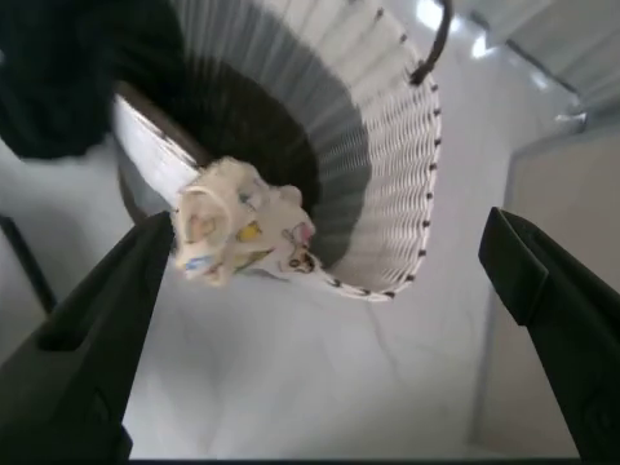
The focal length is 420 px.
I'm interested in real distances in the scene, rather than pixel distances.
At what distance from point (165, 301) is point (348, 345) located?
39.7 centimetres

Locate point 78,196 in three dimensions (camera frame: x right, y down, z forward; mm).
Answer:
(-418, -64, 737)

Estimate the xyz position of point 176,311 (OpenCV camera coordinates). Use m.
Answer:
(-0.252, 0.150, 0.781)

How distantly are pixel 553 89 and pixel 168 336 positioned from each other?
1.330 m

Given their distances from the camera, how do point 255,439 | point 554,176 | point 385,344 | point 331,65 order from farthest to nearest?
1. point 554,176
2. point 385,344
3. point 255,439
4. point 331,65

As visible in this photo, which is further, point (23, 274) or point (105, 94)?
point (23, 274)

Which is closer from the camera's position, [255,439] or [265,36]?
[265,36]

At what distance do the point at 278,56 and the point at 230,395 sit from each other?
619 mm

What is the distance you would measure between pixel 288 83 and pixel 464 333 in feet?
2.446

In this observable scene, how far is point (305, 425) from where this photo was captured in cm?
85.6

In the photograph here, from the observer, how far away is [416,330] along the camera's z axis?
0.993 metres

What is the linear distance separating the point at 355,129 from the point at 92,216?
19.34 inches

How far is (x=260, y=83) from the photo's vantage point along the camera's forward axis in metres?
0.723

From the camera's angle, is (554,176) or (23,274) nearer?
(23,274)

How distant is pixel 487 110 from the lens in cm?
120.4

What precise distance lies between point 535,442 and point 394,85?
0.797m

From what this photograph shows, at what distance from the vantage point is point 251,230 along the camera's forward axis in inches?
13.19

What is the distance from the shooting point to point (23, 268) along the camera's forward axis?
69.2 cm

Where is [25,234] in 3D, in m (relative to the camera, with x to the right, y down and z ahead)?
(-0.490, 0.003, 0.698)

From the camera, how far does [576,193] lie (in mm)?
1010

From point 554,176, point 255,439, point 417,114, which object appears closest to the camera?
point 417,114

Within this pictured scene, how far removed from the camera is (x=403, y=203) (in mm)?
523

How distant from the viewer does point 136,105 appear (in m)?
0.342
